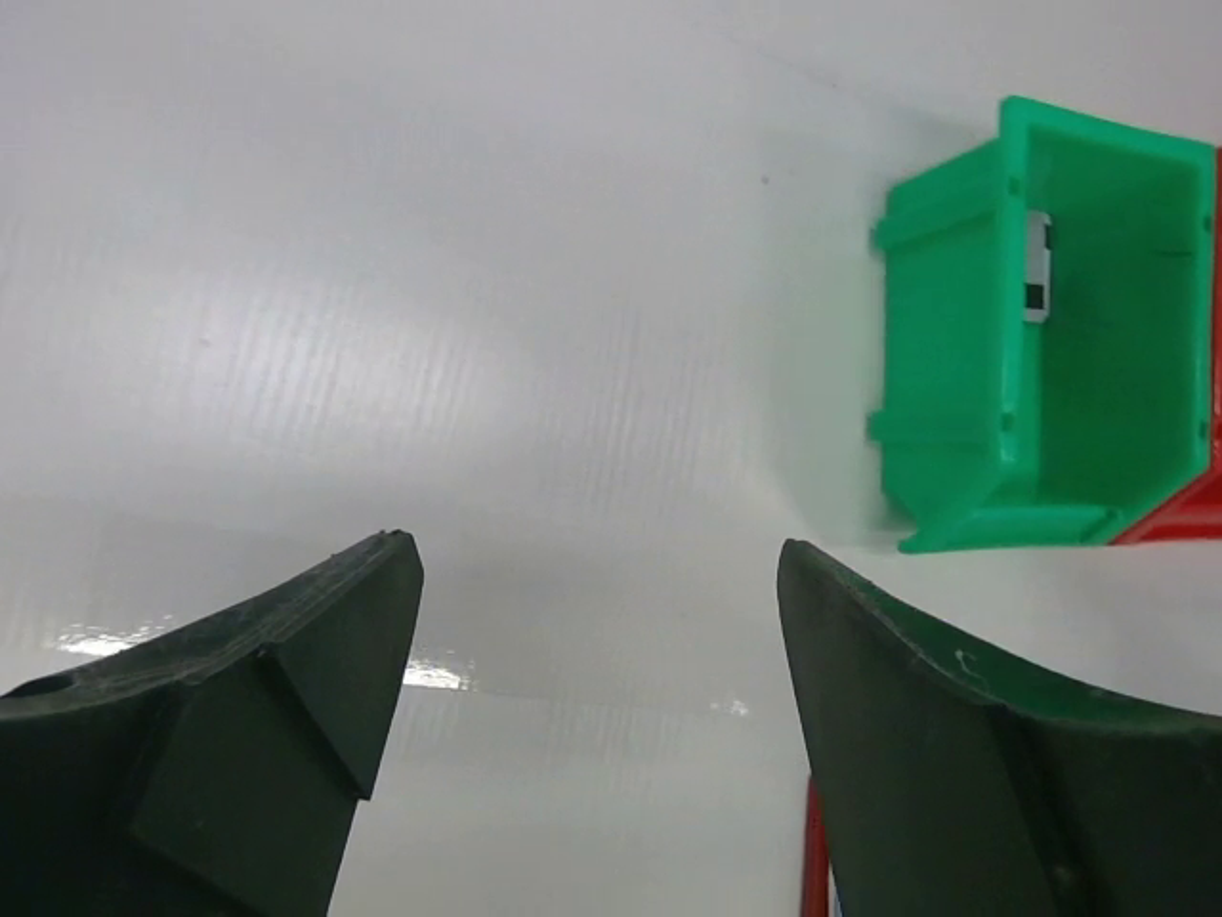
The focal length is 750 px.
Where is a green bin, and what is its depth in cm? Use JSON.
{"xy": [1058, 400], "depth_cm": 37.7}
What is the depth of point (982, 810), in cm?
6.3
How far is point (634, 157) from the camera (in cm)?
31.0
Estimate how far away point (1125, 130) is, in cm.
30.1
